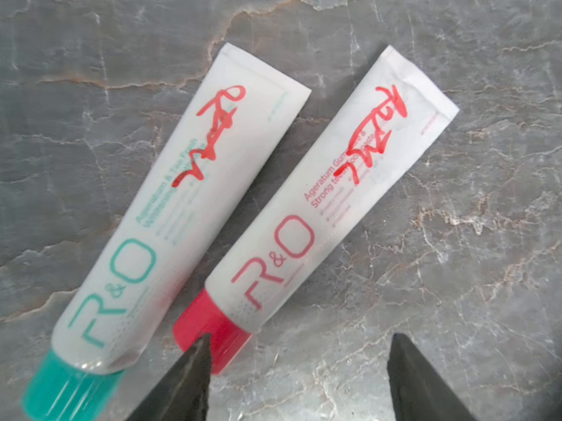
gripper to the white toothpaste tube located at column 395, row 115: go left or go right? Right.
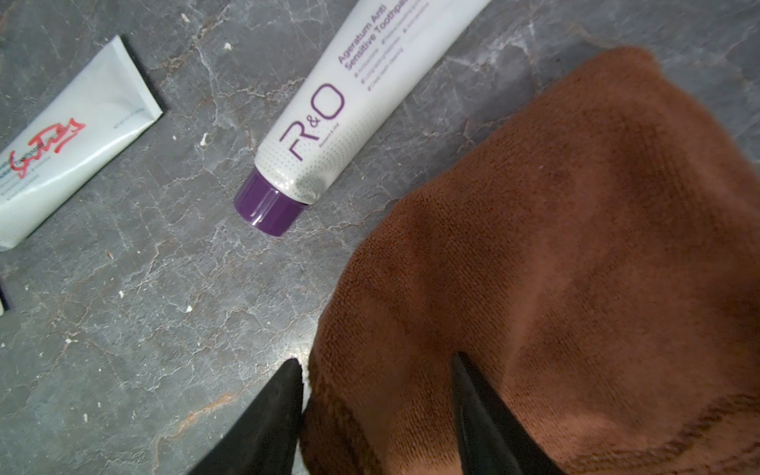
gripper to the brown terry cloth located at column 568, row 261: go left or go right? Right.
